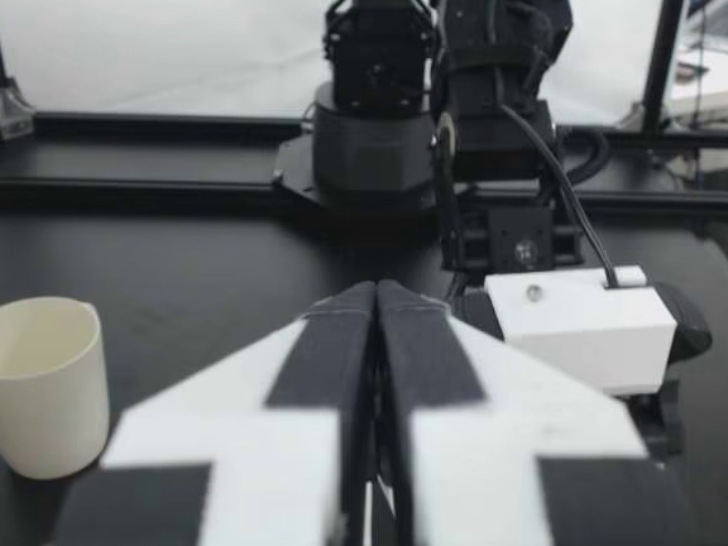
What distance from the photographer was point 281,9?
3.288 feet

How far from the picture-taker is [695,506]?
0.458 metres

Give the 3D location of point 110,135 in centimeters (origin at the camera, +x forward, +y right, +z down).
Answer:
(88.9, -27.7, -15.0)

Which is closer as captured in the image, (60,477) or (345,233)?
(60,477)

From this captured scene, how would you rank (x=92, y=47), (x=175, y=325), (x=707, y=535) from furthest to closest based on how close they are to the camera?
1. (x=92, y=47)
2. (x=175, y=325)
3. (x=707, y=535)

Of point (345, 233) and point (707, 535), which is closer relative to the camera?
point (707, 535)

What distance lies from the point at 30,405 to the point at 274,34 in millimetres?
693

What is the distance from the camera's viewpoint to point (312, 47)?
1038 mm

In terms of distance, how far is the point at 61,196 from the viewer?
0.753m

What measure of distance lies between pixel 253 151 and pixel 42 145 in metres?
0.223

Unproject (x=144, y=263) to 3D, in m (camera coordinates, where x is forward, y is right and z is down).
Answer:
(0.672, -0.181, -0.008)

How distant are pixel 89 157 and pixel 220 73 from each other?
243 millimetres

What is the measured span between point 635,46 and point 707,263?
329 mm

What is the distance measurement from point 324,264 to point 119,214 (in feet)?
0.682

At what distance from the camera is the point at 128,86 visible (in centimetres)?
97.9

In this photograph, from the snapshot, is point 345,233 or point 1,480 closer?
point 1,480

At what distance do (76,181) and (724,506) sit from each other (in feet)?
1.968

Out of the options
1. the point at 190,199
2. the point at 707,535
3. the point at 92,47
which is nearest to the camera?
the point at 707,535

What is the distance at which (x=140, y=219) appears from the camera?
73.4cm

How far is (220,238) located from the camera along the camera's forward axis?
0.709m

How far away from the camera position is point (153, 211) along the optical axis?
747mm

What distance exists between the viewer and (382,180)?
0.726 metres

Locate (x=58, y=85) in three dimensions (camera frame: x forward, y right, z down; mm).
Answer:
(946, -355, -219)
